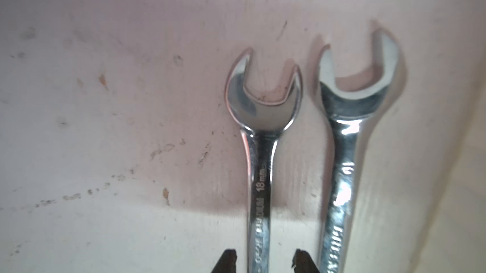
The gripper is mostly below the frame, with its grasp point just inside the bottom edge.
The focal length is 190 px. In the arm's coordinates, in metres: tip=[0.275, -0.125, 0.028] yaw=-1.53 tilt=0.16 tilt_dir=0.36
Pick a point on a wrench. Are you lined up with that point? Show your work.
Wrench: pixel (263, 119)
Going straight down, the gripper lands at: (266, 230)
Error right in the image: about -0.001 m
Error up in the image: about 0.063 m
Image right, in the arm's axes = (cos(yaw), sin(yaw)) = (cos(-1.53), sin(-1.53)) = (0.041, -0.999)
Image up, in the arm's axes = (-sin(yaw), cos(yaw)) = (0.999, 0.041)
Move = error right * image right + error up * image up = -0.001 * (0.041, -0.999) + 0.063 * (0.999, 0.041) = (0.063, 0.004) m
Target = tip + move = (0.275, -0.125) + (0.063, 0.004) = (0.338, -0.121) m
Distance to move = sqrt(0.063^2 + 0.004^2) = 0.063 m
Lined up (within 0.02 m)? 0.063 >= 0.02, so no
